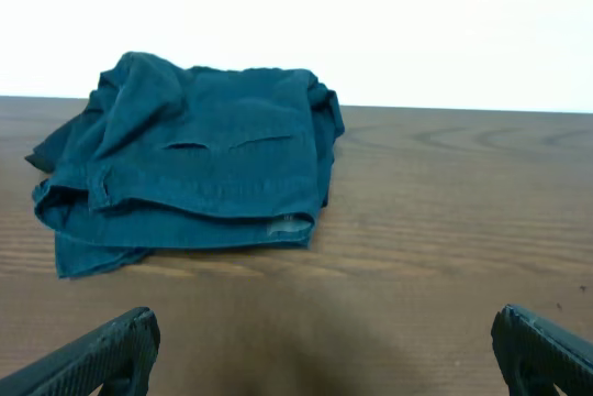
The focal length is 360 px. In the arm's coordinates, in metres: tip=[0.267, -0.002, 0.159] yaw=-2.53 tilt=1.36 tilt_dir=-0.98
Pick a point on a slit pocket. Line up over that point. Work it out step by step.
Slit pocket: at (237, 143)
Where the gripper would land: below the image
Error right in the image ~ -0.076 m
Error up in the image ~ 0.233 m
Image right, in the arm's axes = (cos(yaw), sin(yaw)) = (cos(-2.53), sin(-2.53)) = (-0.819, -0.574)
Image up, in the arm's axes = (-sin(yaw), cos(yaw)) = (0.574, -0.819)
Move = error right * image right + error up * image up = -0.076 * (-0.819, -0.574) + 0.233 * (0.574, -0.819) = (0.196, -0.147) m
Target = tip + move = (0.267, -0.002) + (0.196, -0.147) = (0.463, -0.149) m
Length of the move = sqrt(0.196**2 + (-0.147)**2) = 0.245 m
Lined up before the move (within 0.02 m)? 0.245 >= 0.02, so no
